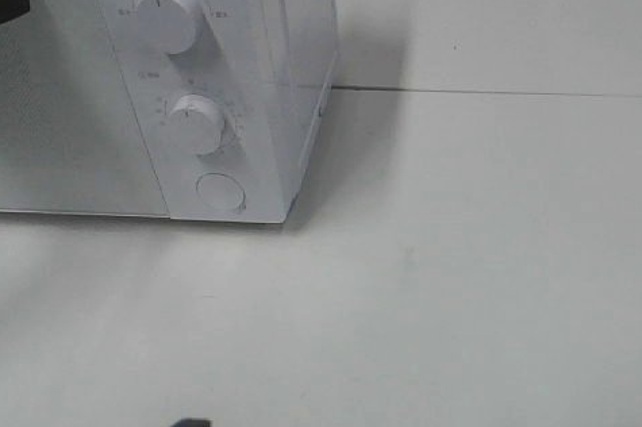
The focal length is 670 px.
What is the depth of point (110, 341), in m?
0.466
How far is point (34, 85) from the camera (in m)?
0.456
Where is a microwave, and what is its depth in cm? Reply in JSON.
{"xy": [173, 107], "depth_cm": 46.0}
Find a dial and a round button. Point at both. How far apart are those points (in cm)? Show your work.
Dial: at (170, 22), depth ~ 40.5 cm
Round button: at (219, 191), depth ~ 51.1 cm
Offset in the image plane ~ 8.4 cm
Depth offset = 51.1 - 40.5 = 10.6 cm
Straight-line distance = sqrt(offset in the image plane**2 + depth offset**2) = sqrt(8.4**2 + 10.6**2) = 13.5 cm
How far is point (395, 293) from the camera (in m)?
0.495
